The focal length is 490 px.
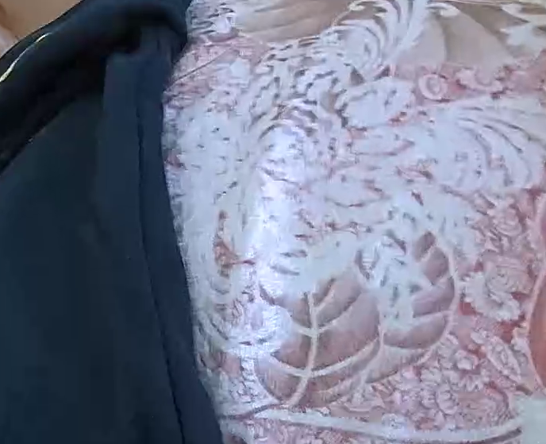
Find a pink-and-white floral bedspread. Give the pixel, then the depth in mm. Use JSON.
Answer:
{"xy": [481, 233], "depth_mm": 127}

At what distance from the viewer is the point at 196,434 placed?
0.110 m

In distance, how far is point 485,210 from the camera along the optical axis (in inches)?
5.12

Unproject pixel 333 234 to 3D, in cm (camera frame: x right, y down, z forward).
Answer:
(1.7, 0.3, 14.1)

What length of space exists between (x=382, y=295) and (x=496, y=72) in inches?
3.79

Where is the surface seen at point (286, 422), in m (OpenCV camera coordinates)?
(0.004, 0.051, 0.118)

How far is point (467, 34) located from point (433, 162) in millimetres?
72

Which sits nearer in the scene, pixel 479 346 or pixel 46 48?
pixel 479 346

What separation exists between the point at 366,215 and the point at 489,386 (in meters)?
0.059

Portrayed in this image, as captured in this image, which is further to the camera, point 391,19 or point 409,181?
point 391,19

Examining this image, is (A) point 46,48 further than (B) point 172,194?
Yes

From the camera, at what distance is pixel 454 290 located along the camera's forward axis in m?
0.122

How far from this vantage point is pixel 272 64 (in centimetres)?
20.4

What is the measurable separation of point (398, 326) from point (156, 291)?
6.6 centimetres

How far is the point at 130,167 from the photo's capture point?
0.165 m

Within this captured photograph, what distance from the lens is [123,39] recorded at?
0.232 metres

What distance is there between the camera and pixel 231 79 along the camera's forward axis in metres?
0.208

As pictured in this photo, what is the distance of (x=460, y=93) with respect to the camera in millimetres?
157
